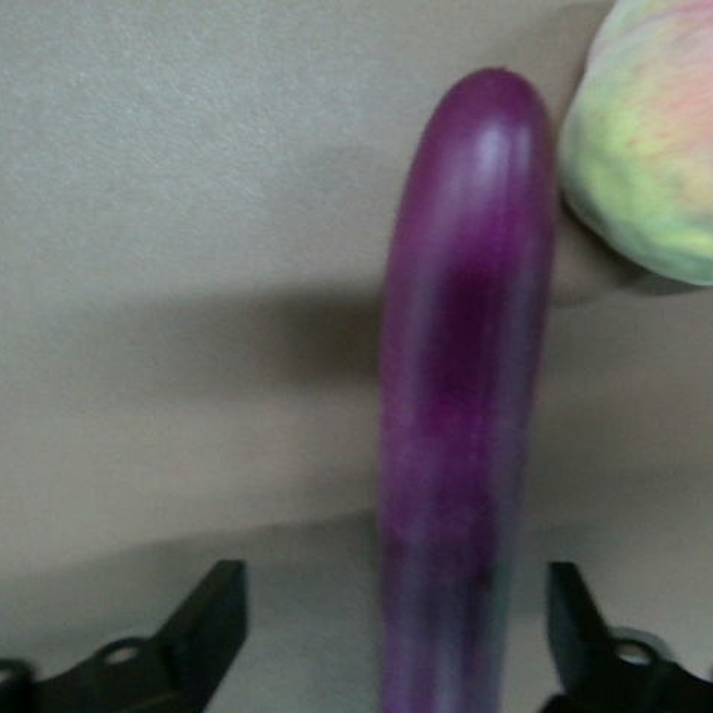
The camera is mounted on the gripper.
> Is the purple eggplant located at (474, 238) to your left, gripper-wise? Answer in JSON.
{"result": false}
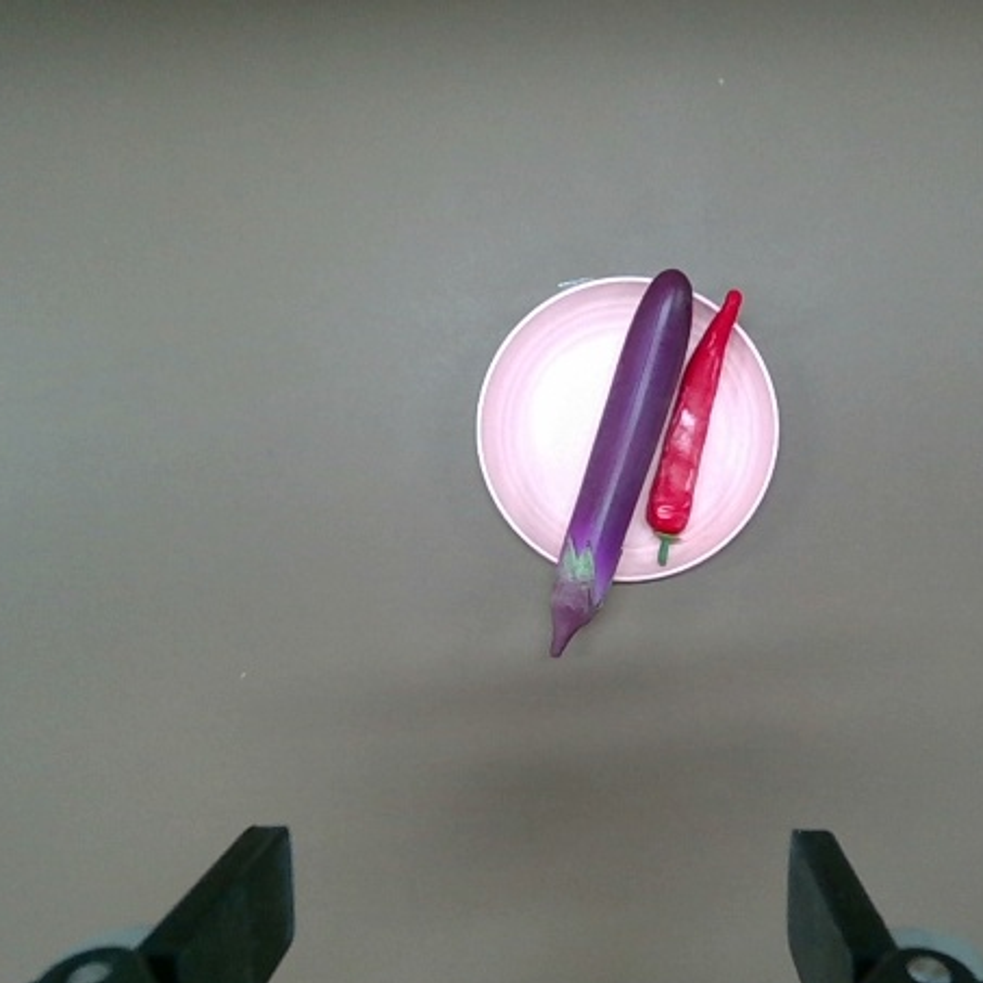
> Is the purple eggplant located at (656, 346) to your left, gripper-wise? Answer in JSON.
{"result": false}
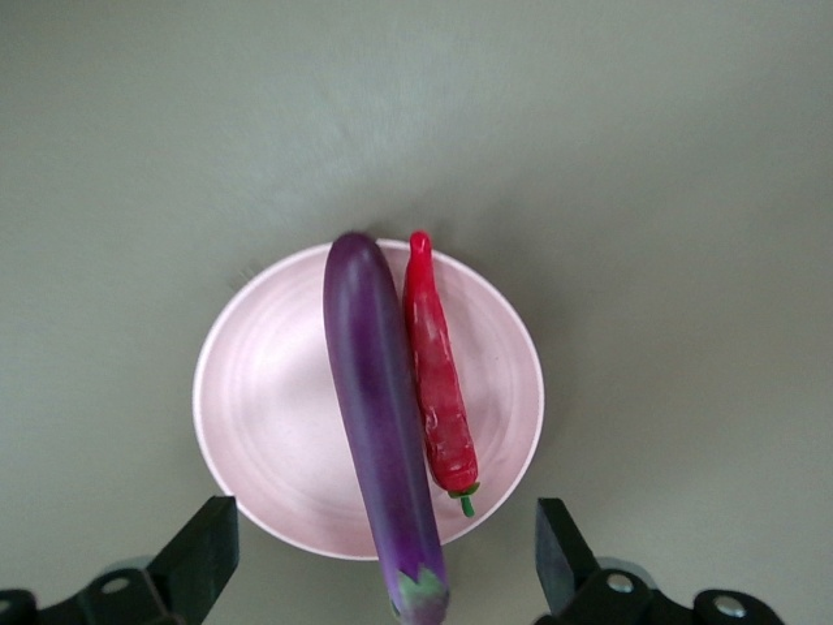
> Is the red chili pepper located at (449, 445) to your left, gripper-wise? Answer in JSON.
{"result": false}
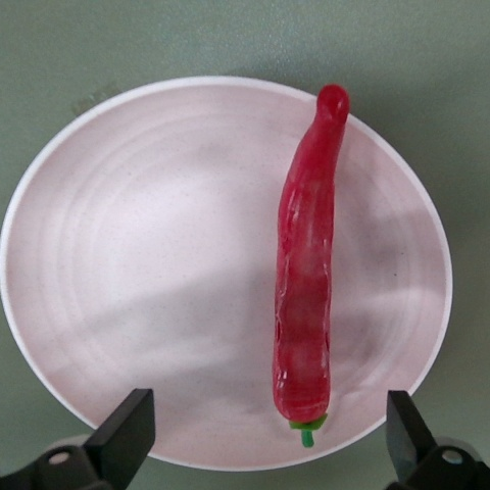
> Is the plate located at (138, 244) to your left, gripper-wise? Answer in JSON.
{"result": true}
